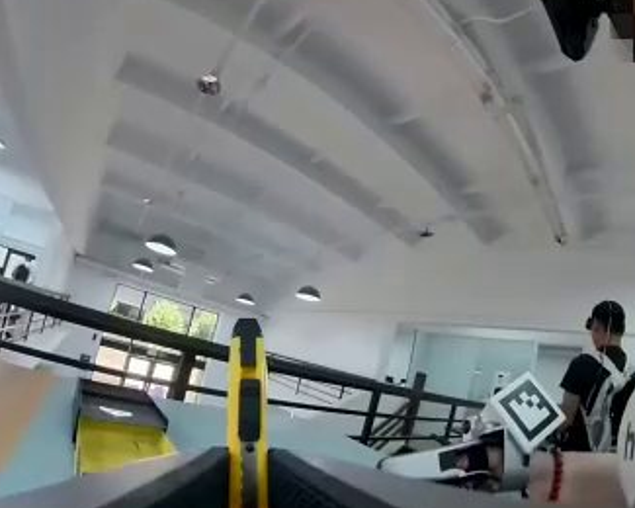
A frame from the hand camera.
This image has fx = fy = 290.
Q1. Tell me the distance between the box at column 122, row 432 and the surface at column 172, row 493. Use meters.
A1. Just about 0.634 meters.

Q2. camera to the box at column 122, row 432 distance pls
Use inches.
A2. The depth is 18.2 inches.

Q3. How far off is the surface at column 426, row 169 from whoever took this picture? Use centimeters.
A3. Approximately 376.3 centimeters.

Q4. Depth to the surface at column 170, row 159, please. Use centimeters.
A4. I'd estimate 413.4 centimeters.

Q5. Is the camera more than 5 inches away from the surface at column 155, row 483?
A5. No

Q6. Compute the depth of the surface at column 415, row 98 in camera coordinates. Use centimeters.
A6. It's 298.0 centimeters away.

